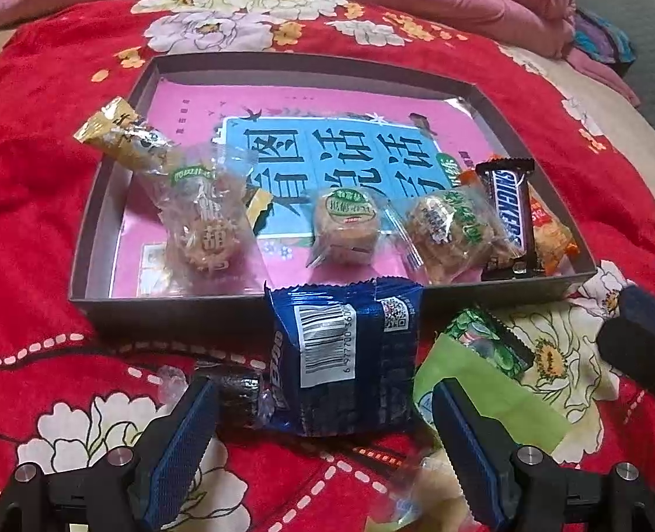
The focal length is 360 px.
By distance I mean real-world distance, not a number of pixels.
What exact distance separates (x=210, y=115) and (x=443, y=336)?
0.220m

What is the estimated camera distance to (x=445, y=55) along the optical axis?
1.214 ft

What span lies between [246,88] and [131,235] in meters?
0.167

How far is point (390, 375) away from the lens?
136 mm

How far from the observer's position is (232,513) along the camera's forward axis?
0.114 m

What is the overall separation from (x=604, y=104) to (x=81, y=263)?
1.078 m

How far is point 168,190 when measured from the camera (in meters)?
0.148

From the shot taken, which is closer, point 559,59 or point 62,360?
point 62,360

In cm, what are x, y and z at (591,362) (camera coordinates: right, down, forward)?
(17.2, 6.0, 18.2)

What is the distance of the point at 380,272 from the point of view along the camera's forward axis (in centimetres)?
19.3

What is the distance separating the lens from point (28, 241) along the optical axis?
0.527 ft

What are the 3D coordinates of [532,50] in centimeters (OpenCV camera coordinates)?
(55.6, -60.5, 74.3)

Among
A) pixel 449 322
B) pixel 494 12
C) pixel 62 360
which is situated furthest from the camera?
pixel 494 12

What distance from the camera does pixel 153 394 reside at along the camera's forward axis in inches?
5.31

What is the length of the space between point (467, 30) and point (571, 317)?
71.8 centimetres

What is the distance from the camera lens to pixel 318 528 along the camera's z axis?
11.9cm

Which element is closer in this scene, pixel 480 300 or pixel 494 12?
pixel 480 300

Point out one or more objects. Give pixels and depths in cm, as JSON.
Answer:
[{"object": "dark green candy", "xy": [491, 341], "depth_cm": 16.0}, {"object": "shallow grey box", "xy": [173, 306], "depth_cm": 13.2}, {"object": "small dark candy", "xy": [234, 394], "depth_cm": 13.2}, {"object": "blue packet", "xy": [345, 356], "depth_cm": 12.8}, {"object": "light green packet", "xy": [488, 402], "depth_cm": 13.9}]
